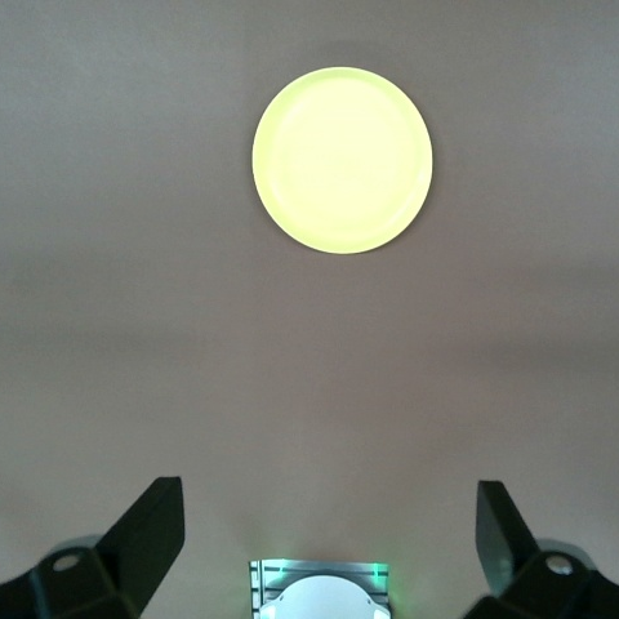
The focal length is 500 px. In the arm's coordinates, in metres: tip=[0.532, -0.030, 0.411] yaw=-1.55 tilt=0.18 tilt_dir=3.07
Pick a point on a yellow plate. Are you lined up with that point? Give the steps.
Yellow plate: at (343, 160)
Where the gripper would land: (360, 258)
Gap right in the image ~ -0.015 m
Gap up in the image ~ 0.105 m
Image right, in the arm's axes = (cos(yaw), sin(yaw)) = (cos(-1.55), sin(-1.55)) = (0.021, -1.000)
Image up, in the arm's axes = (-sin(yaw), cos(yaw)) = (1.000, 0.021)
Move = gap right * image right + gap up * image up = -0.015 * (0.021, -1.000) + 0.105 * (1.000, 0.021) = (0.105, 0.017) m
Goal = tip + move = (0.532, -0.030) + (0.105, 0.017) = (0.637, -0.013) m
Distance to move = sqrt(0.105**2 + 0.017**2) = 0.106 m
Lined up (within 0.02 m)? 0.106 >= 0.02, so no
